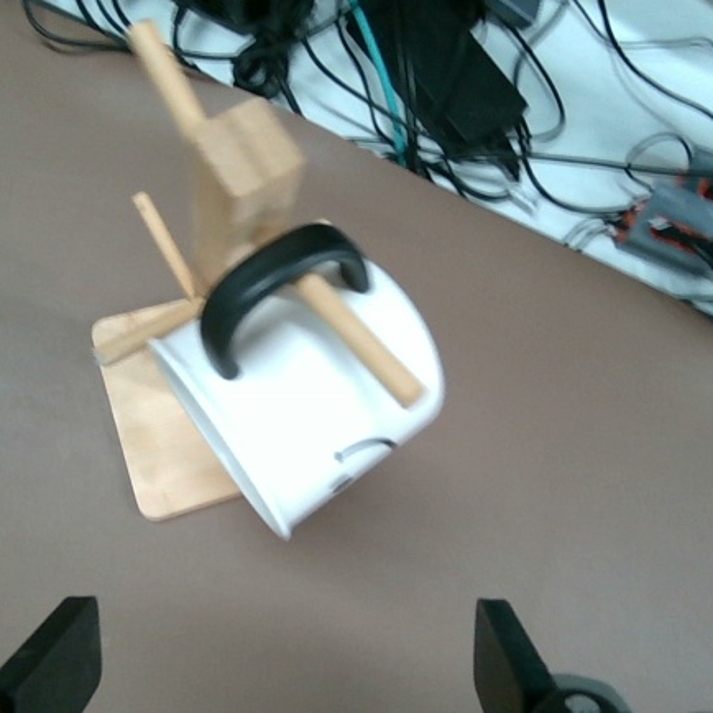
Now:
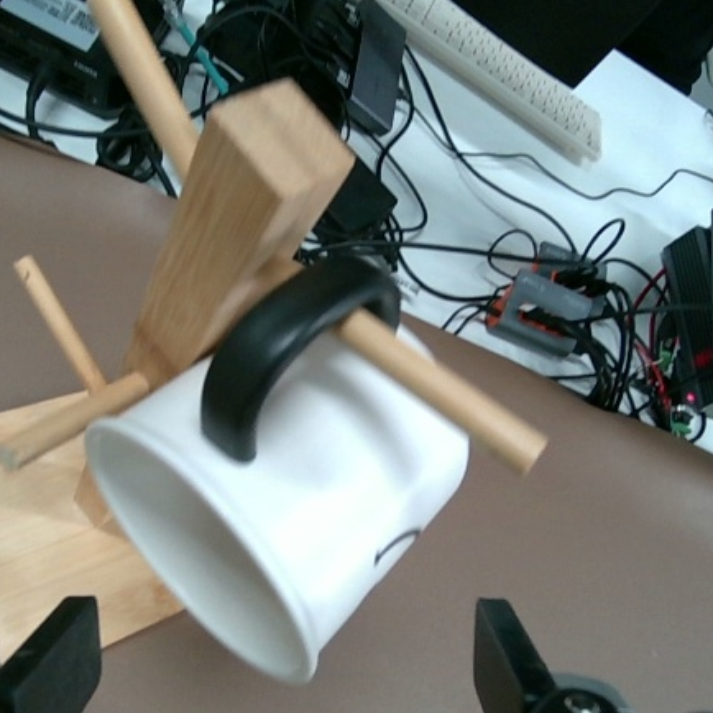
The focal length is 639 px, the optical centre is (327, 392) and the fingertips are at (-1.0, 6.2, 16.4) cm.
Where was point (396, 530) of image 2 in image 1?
[358, 438]
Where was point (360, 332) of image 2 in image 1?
[309, 289]
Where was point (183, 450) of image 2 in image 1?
[189, 366]
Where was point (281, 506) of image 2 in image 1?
[254, 413]
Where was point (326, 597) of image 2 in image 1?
[288, 482]
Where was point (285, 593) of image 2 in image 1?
[253, 482]
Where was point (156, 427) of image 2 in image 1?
[176, 348]
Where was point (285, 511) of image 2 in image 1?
[256, 417]
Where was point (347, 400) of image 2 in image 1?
[320, 336]
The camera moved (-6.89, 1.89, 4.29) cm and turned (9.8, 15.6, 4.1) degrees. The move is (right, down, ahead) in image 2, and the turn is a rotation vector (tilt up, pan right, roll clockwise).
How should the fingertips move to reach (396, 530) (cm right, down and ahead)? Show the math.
Match in image 1: (358, 438)
Lens distortion: small
With the camera's turn undone = (358, 438) rotated by (-9.8, -15.6, -4.1) degrees = (187, 557)
Parallax in x = 187 - 396 = -209 px
Pixels from centre = 187 - 327 = -140 px
Depth = (focal length * move right - pixels from centre * move ahead) / parallax = (639 * (-6.89) - (-140) * 4.29) / (-209) = (-4402.71 - (-600.6)) / (-209) = -3802.11 / (-209) = 18.2 cm
Right of the camera = (x - centre x) * depth / focal length = (396 - 327) * 18.2 / 639 = 2.0 cm
Down from the camera = (y - centre y) * depth / focal length = (530 - 392) * 18.2 / 639 = 3.9 cm
Offset = (right, down, depth) - fingertips = (2.0, 3.9, 18.2) - (-1.0, 6.2, 16.4) = (3.0, -2.3, 1.8) cm
If I closed now, would that point be between the fingertips? no
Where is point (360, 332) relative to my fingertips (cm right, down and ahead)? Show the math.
Match in image 1: (309, 289)
Lens distortion: small
With the camera's turn undone = (309, 289) rotated by (-9.8, -15.6, -4.1) degrees = (126, 406)
Parallax in x = 126 - 360 = -234 px
Pixels from centre = 126 - 327 = -201 px
Depth = (focal length * move right - pixels from centre * move ahead) / parallax = (639 * (-6.89) - (-201) * 4.29) / (-234) = (-4402.71 - (-862.29)) / (-234) = -3540.42 / (-234) = 15.1 cm
Right of the camera = (x - centre x) * depth / focal length = (360 - 327) * 15.1 / 639 = 0.8 cm
Down from the camera = (y - centre y) * depth / focal length = (332 - 392) * 15.1 / 639 = -1.4 cm
Offset = (right, down, depth) - fingertips = (0.8, -1.4, 15.1) - (-1.0, 6.2, 16.4) = (1.8, -7.6, -1.3) cm
If I closed now, would that point be between the fingertips? no
